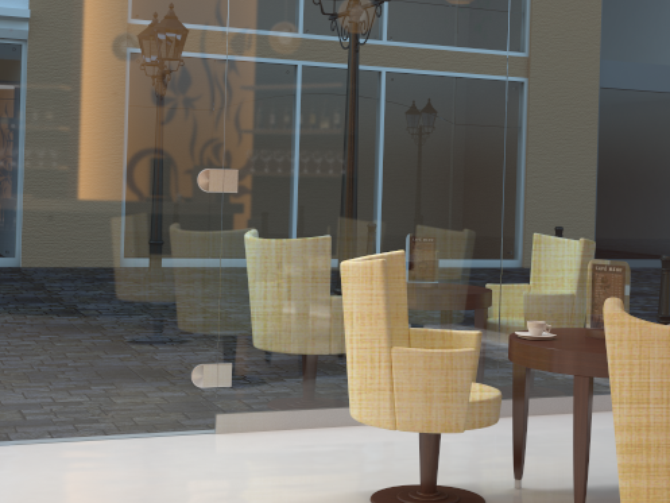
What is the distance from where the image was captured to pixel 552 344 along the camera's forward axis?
4.82 m

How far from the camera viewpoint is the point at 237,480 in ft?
17.4

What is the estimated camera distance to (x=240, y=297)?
6.26 meters

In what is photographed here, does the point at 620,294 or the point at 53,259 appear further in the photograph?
the point at 53,259

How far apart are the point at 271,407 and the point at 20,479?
1.49 meters

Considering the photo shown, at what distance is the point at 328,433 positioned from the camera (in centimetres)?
631

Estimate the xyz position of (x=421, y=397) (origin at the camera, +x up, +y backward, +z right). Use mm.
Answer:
(-561, -4638, 335)

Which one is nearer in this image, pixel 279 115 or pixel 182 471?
pixel 182 471

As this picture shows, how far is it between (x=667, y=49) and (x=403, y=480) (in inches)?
131

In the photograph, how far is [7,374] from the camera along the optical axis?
5877 mm

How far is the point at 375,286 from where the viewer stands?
4647 millimetres

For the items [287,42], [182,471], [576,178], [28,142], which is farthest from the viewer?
[576,178]

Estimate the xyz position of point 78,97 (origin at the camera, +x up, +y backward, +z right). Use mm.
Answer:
(753, -5905, -1248)

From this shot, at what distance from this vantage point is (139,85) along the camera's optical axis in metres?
6.00

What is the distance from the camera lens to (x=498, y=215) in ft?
22.2

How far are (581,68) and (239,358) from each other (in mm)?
2602

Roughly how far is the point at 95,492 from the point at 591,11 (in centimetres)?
391

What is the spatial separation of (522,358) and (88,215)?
2342mm

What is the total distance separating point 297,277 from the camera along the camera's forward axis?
6.36 m

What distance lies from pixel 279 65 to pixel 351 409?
2.12 meters

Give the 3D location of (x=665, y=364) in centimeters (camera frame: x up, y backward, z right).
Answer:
(-27, -283, 79)

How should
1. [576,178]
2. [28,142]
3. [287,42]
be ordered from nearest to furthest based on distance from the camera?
[28,142], [287,42], [576,178]
